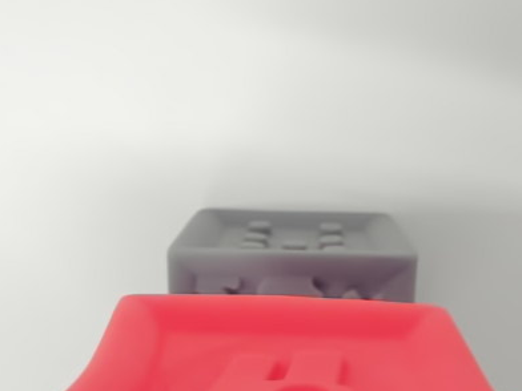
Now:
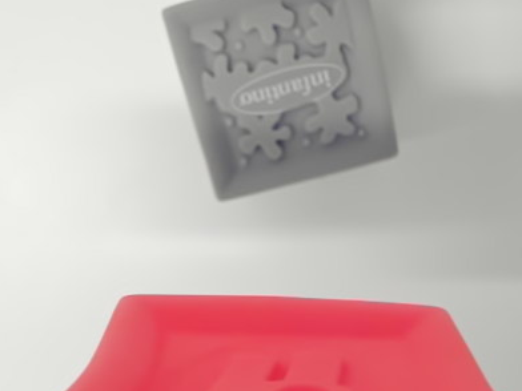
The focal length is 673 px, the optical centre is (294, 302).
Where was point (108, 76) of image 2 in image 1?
[91, 240]
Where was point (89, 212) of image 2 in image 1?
[28, 375]
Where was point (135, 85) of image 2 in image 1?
[119, 258]
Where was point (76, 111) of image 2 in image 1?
[43, 266]
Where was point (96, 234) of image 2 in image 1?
out of view
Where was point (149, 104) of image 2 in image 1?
[131, 281]
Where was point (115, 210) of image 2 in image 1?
[58, 381]
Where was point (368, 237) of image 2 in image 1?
out of view
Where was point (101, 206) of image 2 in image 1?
[44, 373]
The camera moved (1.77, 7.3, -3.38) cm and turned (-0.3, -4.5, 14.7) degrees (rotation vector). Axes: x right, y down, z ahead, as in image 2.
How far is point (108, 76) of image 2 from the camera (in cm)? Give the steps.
In image 1: (91, 240)
Lens distortion: small
Without the rotation = (91, 240) rotated by (0.3, 4.5, -14.7) degrees = (138, 284)
Disparity in y = 284 - 76 = 208 px
Pixels from centre = 284 - 302 = -18 px
Depth = (focal length * move down - pixels from centre * move ahead) / disparity = (673 * 7.3 - (-18) * (-3.38)) / 208 = (4912.9 - 60.84) / 208 = 4852.06 / 208 = 23.3 cm
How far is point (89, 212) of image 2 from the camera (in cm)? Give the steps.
In image 1: (28, 375)
Lens distortion: small
Without the rotation = (28, 375) rotated by (0.3, 4.5, -14.7) degrees = (113, 426)
Disparity in y = 426 - 212 = 214 px
Pixels from centre = 426 - 302 = 124 px
Depth = (focal length * move down - pixels from centre * move ahead) / disparity = (673 * 7.3 - 124 * (-3.38)) / 214 = (4912.9 - (-419.12)) / 214 = 5332.02 / 214 = 24.9 cm
